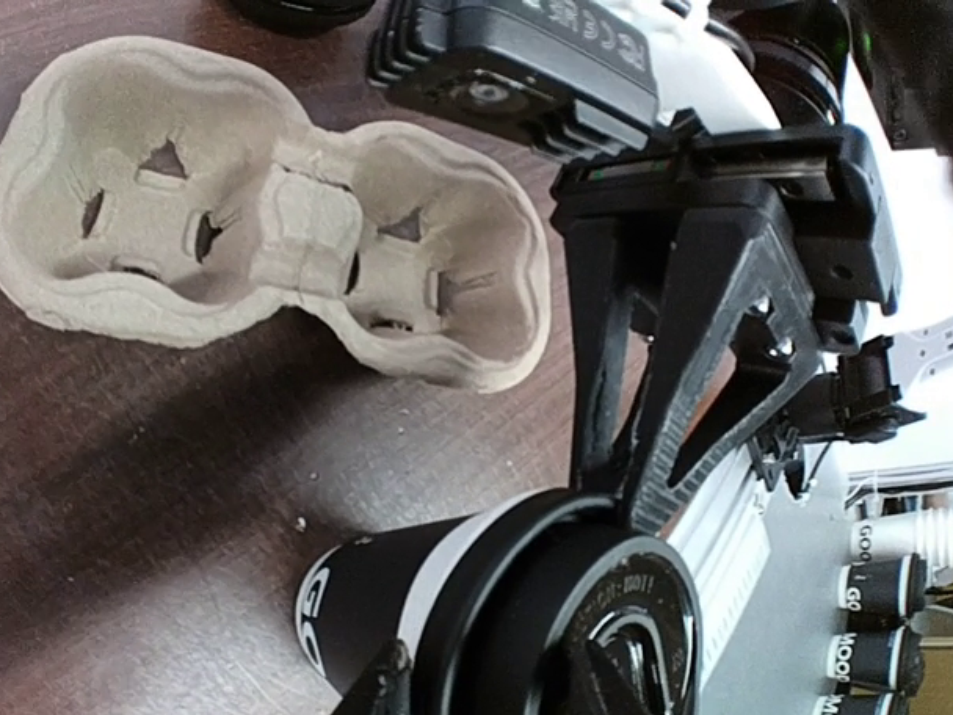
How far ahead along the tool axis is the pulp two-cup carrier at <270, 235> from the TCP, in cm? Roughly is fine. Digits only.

10

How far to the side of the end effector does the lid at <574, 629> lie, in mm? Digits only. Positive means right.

+15

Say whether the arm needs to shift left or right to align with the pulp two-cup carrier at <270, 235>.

left

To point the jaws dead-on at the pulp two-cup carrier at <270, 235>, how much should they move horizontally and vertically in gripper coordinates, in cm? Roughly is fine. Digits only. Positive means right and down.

[-7, -7]

